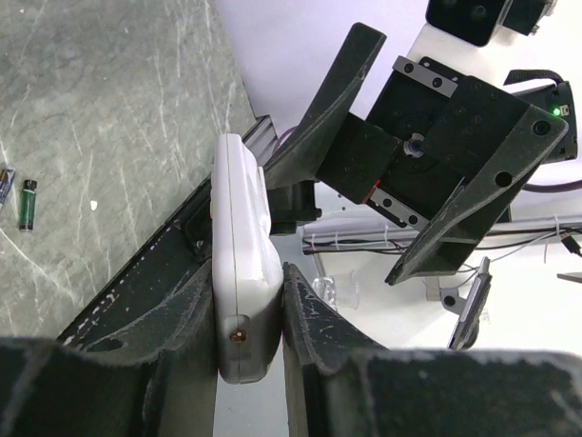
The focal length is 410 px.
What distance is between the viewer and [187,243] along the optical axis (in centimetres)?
53.6

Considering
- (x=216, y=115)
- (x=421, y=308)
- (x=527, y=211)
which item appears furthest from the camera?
(x=421, y=308)

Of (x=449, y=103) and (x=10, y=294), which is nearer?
(x=449, y=103)

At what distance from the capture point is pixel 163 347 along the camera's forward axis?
0.238 feet

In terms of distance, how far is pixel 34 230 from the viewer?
13.38 inches

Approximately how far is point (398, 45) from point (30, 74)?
1.820 ft

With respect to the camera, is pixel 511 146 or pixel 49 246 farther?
pixel 49 246

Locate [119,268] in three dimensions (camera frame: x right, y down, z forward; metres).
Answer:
(-0.182, 0.053, 0.425)

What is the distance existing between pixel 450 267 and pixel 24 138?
0.349 metres

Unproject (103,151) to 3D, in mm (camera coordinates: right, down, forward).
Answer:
(-196, -70, 419)

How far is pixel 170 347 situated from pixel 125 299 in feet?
1.283

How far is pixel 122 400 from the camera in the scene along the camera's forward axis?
48 millimetres

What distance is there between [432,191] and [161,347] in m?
0.226

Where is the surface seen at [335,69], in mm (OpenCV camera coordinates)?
(27, -90, 250)

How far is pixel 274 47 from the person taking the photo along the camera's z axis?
2.450ft

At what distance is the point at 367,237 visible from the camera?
0.898 metres

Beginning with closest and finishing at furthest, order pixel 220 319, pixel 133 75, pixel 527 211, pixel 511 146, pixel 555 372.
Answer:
pixel 555 372
pixel 220 319
pixel 511 146
pixel 133 75
pixel 527 211

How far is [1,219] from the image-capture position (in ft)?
1.031

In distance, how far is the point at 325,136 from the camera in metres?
0.251

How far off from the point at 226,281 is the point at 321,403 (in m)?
0.065

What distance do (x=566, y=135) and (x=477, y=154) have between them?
0.295 ft

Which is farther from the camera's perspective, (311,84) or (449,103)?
(311,84)

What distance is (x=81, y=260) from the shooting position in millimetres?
380
